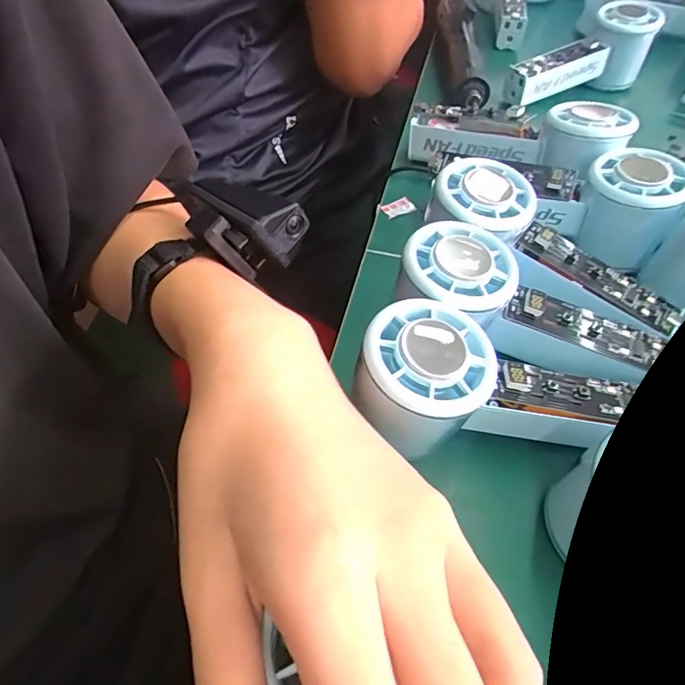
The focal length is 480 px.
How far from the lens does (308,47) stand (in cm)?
47.6

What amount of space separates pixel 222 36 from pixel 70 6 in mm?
267

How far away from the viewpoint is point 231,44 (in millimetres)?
458

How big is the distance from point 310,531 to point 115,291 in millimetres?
241

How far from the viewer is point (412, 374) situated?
7.83 inches

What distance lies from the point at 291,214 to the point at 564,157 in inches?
8.06

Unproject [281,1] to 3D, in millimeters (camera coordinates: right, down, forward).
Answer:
(-55, -308, 435)

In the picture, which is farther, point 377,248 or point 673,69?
point 673,69

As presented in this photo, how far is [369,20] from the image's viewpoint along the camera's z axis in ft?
1.43

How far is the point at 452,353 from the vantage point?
20.4 centimetres

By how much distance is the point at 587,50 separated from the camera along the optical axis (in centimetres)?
44.9

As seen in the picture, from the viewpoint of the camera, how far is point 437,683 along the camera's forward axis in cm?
11.8

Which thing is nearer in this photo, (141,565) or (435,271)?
(435,271)

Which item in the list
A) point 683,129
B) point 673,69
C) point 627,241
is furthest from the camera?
point 673,69

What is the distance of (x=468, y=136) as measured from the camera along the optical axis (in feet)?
1.17

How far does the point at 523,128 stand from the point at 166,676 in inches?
17.46

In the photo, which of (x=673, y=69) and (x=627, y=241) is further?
(x=673, y=69)

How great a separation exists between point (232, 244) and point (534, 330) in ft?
0.52

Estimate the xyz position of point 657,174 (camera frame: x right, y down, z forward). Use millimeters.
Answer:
(188, -100, 285)

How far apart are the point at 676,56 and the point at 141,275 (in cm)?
70.5

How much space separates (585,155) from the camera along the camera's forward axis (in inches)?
12.66

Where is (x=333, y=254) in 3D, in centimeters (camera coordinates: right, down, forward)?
(-1.0, -10.0, 55.0)

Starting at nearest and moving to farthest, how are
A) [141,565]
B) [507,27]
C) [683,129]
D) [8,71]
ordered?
[8,71] < [141,565] < [683,129] < [507,27]
